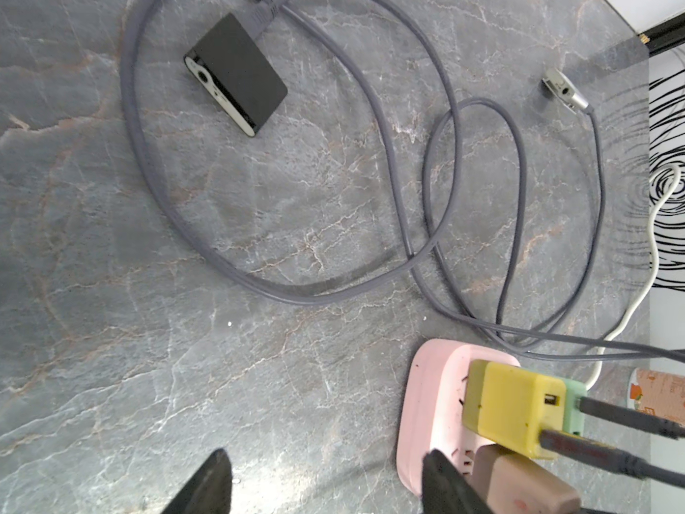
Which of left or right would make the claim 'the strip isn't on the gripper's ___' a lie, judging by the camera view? right
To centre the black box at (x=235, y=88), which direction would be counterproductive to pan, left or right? right
